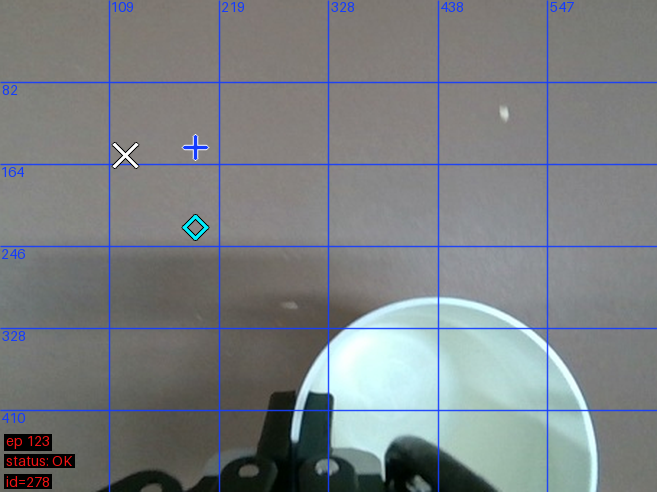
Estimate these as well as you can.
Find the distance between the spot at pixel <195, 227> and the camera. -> 24.4 centimetres.
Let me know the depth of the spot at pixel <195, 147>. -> 24.6 centimetres.
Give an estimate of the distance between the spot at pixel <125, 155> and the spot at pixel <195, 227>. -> 4.6 centimetres.
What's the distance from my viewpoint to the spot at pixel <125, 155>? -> 24.6 centimetres.
